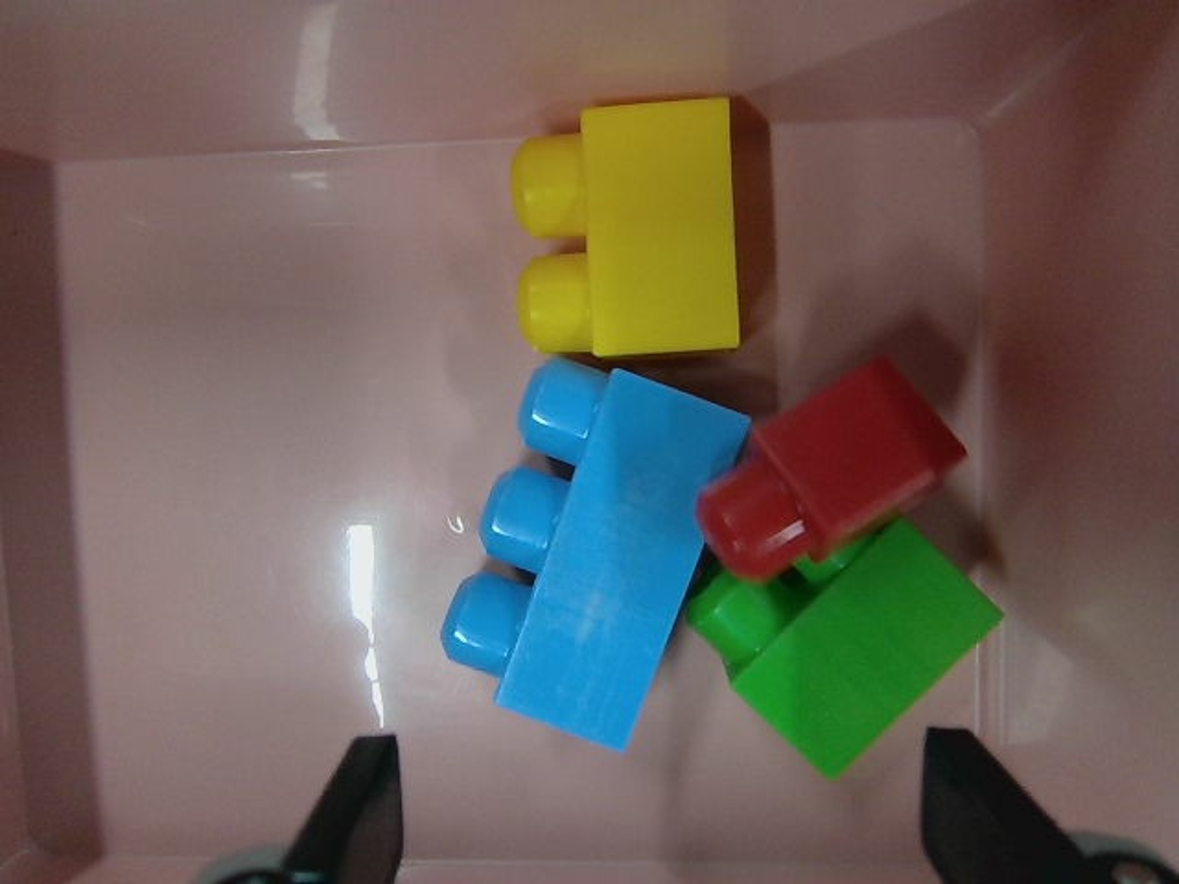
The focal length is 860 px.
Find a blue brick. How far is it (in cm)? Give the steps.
Position in the image: (612, 542)
Edges: (523, 713), (648, 382)
Apparent size = √((648 − 523)² + (713 − 382)²) = 354 px
Actual size ≈ 9.2 cm
Depth = focal length × actual size / apparent size = 860 × 9.2 / 354 = 22.4 cm
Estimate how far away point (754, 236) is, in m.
0.239
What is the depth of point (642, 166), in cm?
21.2
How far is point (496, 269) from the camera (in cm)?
24.4
